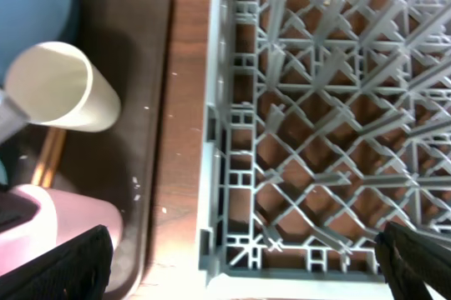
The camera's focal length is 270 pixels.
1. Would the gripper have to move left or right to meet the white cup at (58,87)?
left
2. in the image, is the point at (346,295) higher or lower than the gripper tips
lower
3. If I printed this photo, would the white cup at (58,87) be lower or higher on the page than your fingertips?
higher
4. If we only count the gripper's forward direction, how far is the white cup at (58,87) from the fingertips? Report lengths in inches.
8 inches
